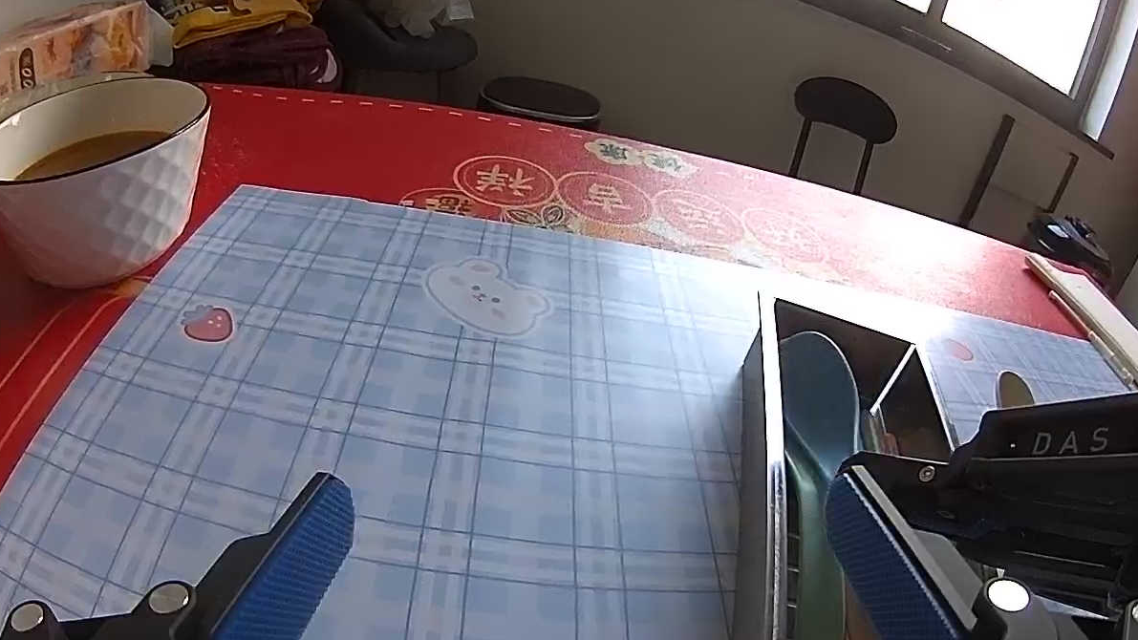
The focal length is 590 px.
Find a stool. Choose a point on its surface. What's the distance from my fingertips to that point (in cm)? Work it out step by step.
Where the fingertips would meet: at (584, 459), depth ≈ 13.1 cm
Stool: at (506, 95), depth ≈ 103.0 cm
Ahead = object depth − fingertip depth = 103.0 − 13.1 = 89.9 cm
Right of the fingertips ≈ -14.4 cm
Down from the fingertips ≈ -42.4 cm
Straight-line distance = √(ahead² + right² + down²) = √(89.9² + (-14.4)² + (-42.4)²) = 100.4 cm
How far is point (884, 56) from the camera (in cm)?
114.8
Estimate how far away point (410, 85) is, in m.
1.045
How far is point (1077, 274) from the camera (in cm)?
60.8
